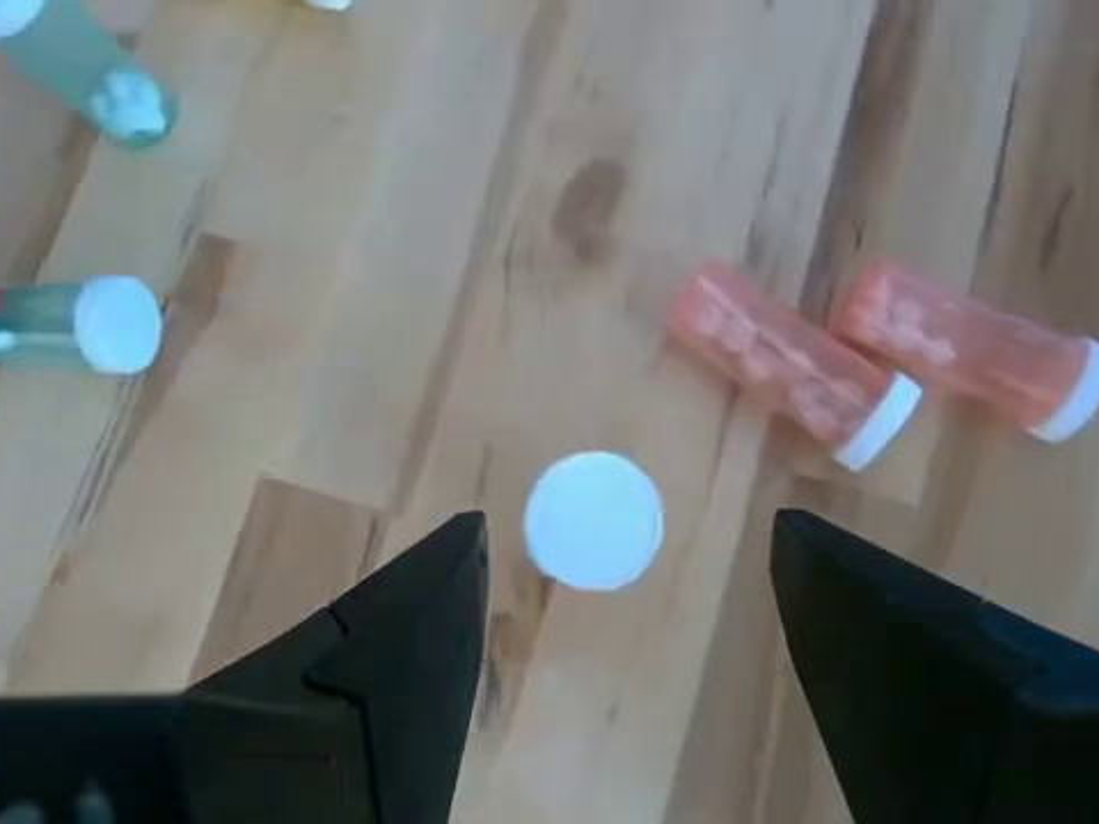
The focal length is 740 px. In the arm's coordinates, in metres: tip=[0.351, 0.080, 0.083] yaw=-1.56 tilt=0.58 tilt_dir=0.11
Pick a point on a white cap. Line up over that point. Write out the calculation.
White cap: at (594, 506)
Where the gripper would land: (637, 546)
Gap right in the image ≈ -0.008 m
Gap up in the image ≈ 0.007 m
Image right, in the arm's axes = (cos(yaw), sin(yaw)) = (cos(-1.56), sin(-1.56)) = (0.011, -1.000)
Image up, in the arm's axes = (-sin(yaw), cos(yaw)) = (1.000, 0.011)
Move = gap right × image right + gap up × image up = -0.008 × (0.011, -1.000) + 0.007 × (1.000, 0.011) = (0.007, 0.008) m
Target = tip + move = (0.351, 0.080) + (0.007, 0.008) = (0.358, 0.088) m
Distance to move = √(0.007² + 0.008²) = 0.011 m
Lined up before moving (within 0.02 m)? 0.011 < 0.02, so yes
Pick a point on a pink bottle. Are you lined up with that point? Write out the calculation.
Pink bottle: at (848, 399)
Where the gripper would land: (637, 546)
Gap right in the image ≈ 0.056 m
Gap up in the image ≈ 0.039 m
Image right, in the arm's axes = (cos(yaw), sin(yaw)) = (cos(-1.56), sin(-1.56)) = (0.011, -1.000)
Image up, in the arm's axes = (-sin(yaw), cos(yaw)) = (1.000, 0.011)
Move = gap right × image right + gap up × image up = 0.056 × (0.011, -1.000) + 0.039 × (1.000, 0.011) = (0.040, -0.056) m
Target = tip + move = (0.351, 0.080) + (0.040, -0.056) = (0.391, 0.024) m
Distance to move = √(0.040² + (-0.056)²) = 0.069 m
Lined up (within 0.02 m)? 0.069 ≥ 0.02, so no
